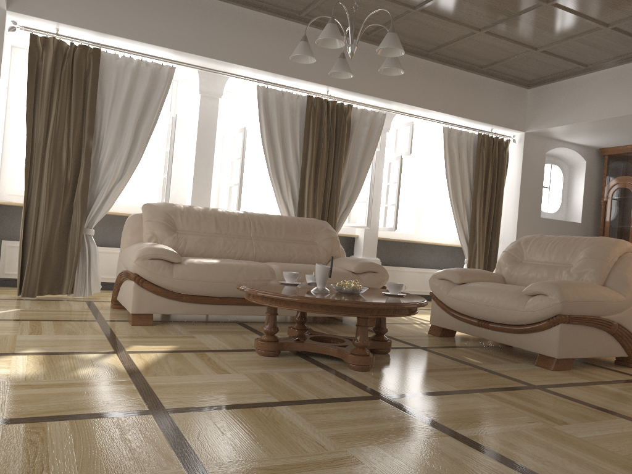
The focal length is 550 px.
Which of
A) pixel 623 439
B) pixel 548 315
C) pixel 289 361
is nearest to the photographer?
pixel 623 439

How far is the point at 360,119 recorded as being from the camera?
20.0ft

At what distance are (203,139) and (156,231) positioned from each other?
1662 mm

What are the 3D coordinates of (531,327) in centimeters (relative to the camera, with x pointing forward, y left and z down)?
(358, -141, 59)

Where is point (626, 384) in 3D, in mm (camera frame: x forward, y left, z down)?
(3204, -1819, 865)

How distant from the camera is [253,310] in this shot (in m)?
4.14

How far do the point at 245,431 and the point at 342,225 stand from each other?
14.0 ft

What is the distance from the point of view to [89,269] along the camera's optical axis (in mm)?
4931

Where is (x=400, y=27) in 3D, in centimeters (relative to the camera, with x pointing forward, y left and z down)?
(551, -85, -211)

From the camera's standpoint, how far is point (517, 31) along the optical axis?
5.36m

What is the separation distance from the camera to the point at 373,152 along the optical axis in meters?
6.16

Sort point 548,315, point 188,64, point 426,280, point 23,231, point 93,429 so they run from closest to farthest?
point 93,429, point 548,315, point 23,231, point 188,64, point 426,280

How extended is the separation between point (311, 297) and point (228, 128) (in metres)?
3.86

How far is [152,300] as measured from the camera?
3.80 meters

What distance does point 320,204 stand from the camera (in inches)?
230

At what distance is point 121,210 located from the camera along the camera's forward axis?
576cm

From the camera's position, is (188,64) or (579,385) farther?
(188,64)

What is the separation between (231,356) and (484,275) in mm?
2313

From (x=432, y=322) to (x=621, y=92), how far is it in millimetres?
3519

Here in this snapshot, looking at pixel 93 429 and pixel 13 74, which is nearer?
pixel 93 429

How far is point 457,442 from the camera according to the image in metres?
1.98

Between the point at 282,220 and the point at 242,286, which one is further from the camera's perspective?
the point at 282,220

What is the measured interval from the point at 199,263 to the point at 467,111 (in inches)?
161
